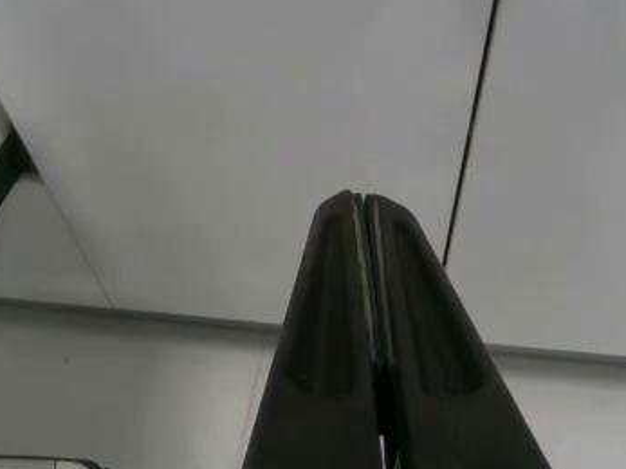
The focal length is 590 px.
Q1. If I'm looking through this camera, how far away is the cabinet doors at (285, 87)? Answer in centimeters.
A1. 45.0cm

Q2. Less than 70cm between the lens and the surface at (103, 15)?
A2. yep

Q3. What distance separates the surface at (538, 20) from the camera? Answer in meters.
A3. 0.383m

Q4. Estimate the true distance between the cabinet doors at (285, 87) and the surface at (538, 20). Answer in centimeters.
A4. 18.4cm

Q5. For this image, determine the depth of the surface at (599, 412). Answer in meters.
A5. 0.713m

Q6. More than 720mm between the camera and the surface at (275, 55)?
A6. nope

